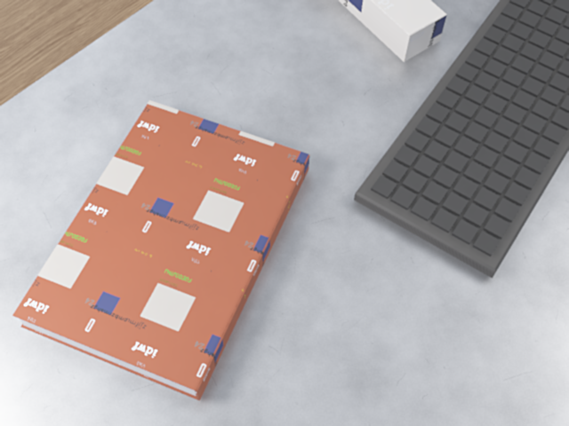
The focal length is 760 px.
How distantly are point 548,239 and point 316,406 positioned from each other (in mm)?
240

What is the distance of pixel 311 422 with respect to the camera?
0.551m

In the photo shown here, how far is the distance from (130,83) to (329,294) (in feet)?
0.914

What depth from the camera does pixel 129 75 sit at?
715mm

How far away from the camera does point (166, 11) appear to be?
758 mm

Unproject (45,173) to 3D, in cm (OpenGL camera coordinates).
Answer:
(-20.6, 3.4, -65.8)

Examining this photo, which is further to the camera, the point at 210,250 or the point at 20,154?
the point at 20,154

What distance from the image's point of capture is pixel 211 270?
0.587 metres

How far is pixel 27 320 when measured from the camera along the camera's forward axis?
0.563 meters

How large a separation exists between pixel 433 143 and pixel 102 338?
0.319 metres

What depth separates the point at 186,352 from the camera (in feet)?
1.813

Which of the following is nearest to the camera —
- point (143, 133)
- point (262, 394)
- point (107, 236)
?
point (262, 394)

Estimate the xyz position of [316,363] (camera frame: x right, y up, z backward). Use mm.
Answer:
(24, -113, -574)

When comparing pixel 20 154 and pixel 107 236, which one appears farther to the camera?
pixel 20 154

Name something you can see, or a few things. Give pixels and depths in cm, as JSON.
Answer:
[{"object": "keyboard", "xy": [483, 138], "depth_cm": 66.2}]

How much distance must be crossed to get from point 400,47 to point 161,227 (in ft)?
0.952

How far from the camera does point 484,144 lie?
65.9cm

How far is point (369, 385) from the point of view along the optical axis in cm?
56.5
